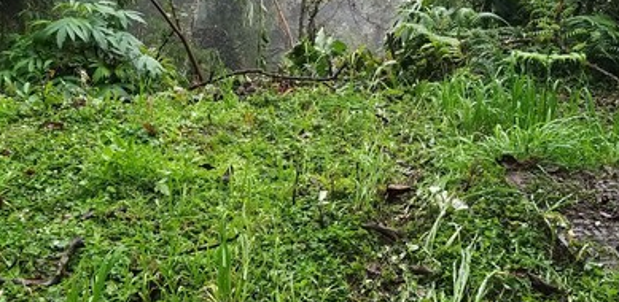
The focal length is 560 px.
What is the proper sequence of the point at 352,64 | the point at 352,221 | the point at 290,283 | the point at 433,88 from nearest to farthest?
the point at 290,283, the point at 352,221, the point at 433,88, the point at 352,64

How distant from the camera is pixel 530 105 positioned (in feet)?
8.18

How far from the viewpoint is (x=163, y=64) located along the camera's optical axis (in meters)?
4.05

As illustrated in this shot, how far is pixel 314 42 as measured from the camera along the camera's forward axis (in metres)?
4.77

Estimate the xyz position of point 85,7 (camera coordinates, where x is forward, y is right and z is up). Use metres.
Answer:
(3.63, -1.45, 0.93)

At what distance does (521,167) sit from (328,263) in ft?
2.87

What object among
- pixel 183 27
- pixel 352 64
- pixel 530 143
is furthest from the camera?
pixel 183 27

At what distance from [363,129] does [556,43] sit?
1510 mm

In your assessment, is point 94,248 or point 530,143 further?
point 530,143

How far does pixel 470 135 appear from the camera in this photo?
2418mm

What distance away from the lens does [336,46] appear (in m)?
4.27

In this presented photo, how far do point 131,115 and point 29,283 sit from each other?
4.17 feet

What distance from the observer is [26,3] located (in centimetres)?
541

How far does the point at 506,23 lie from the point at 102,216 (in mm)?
3056

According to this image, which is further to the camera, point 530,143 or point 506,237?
point 530,143

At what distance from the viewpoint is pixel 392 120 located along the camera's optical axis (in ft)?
9.10

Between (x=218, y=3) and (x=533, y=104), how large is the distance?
29.7 ft

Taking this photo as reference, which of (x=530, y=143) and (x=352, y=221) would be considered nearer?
(x=352, y=221)

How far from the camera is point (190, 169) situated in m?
2.09

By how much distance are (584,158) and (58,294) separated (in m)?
1.85

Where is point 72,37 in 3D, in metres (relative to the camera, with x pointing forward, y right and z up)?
(3.29, -1.39, 0.67)

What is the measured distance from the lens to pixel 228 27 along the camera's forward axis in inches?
424

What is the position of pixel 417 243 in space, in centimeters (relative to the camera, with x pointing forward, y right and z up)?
(169, 32, -28)
